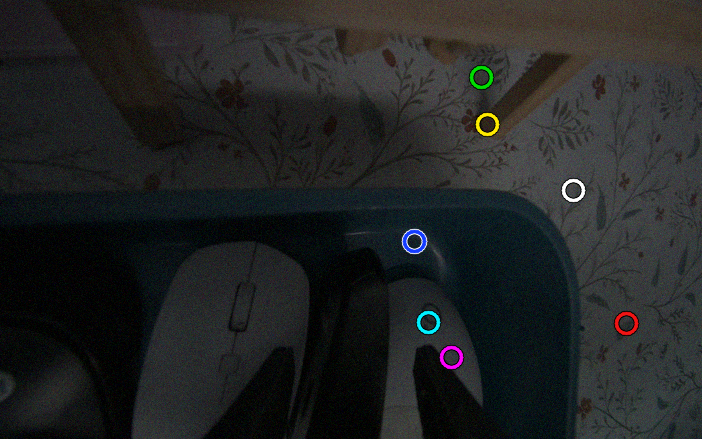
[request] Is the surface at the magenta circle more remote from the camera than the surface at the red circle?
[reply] No.
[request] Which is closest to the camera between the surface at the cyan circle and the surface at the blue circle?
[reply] surface at the cyan circle
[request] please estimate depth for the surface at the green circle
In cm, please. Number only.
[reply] 15.4
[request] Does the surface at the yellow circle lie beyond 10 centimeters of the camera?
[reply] Yes.
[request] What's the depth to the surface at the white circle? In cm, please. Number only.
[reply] 18.7
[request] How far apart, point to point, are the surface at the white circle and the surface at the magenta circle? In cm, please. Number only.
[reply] 16.5
